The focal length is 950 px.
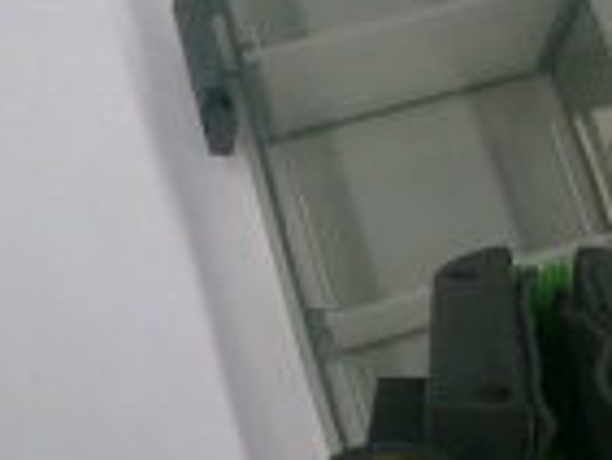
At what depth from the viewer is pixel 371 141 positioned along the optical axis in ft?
0.678

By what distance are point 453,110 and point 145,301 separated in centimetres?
7.7

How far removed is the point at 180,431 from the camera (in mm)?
195

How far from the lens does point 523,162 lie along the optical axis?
203mm

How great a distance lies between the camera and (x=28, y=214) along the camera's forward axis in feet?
0.684

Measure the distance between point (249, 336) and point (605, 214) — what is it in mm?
79

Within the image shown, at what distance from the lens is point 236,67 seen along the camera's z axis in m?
0.172

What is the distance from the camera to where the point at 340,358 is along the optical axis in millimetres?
194

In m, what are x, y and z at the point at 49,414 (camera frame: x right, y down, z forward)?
(-0.050, 0.037, 0.198)

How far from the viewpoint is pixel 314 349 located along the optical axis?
157 mm

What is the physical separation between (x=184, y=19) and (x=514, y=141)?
7.4 cm

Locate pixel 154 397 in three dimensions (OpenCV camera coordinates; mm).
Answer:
(-30, 34, 197)

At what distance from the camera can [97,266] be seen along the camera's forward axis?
0.672 ft

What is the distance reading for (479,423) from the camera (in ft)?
0.228

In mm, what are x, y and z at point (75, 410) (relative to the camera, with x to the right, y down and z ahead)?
(-45, 36, 198)

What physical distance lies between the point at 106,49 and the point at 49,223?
0.132ft
